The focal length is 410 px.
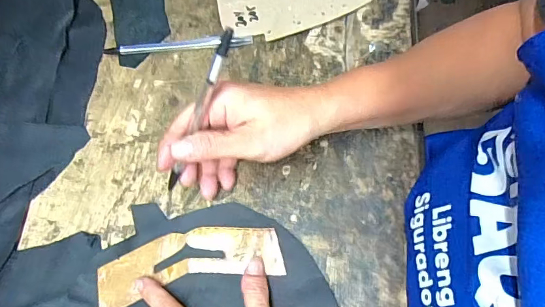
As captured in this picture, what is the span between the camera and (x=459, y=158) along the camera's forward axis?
30.9cm

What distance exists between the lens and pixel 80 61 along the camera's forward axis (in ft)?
1.328

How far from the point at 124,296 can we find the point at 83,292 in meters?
0.032

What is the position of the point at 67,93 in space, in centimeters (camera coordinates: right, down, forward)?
(-19.7, -5.8, 39.1)

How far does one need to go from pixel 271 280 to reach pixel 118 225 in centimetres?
13.8

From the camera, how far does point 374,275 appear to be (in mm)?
313

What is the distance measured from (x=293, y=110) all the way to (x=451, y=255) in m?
0.141

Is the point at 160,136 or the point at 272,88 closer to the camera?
the point at 272,88

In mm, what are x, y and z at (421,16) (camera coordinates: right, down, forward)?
(484, -446, 1325)

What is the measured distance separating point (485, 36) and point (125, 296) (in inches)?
13.41

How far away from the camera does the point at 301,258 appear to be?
0.322 metres

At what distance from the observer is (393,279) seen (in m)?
0.312

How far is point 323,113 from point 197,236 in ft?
0.468

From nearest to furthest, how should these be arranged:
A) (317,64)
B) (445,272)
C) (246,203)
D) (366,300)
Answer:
(445,272)
(366,300)
(246,203)
(317,64)

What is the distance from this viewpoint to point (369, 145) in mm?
355

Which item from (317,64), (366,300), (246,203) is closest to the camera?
(366,300)

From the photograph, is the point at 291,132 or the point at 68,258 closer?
the point at 291,132

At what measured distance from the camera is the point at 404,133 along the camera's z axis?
35.6 centimetres

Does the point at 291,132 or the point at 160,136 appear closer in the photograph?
the point at 291,132

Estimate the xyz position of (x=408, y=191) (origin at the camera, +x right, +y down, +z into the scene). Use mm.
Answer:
(113, 31, 337)

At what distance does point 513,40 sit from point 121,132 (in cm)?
33.2

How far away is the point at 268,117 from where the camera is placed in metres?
0.271

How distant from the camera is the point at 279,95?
278mm
